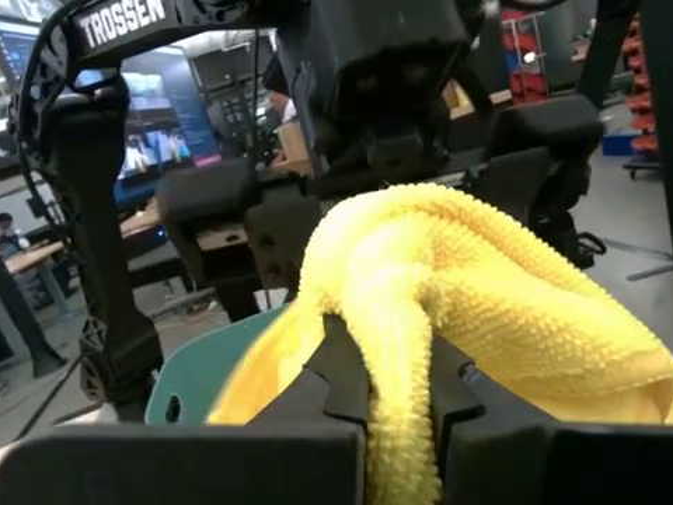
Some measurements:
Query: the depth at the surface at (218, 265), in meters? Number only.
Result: 0.193
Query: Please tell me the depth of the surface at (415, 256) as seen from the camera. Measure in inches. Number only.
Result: 4.1
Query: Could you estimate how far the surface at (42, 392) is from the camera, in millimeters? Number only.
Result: 3258
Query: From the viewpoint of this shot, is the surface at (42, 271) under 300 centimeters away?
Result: No
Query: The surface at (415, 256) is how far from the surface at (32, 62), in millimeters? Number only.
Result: 393
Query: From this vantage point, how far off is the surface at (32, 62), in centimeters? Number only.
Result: 35.9
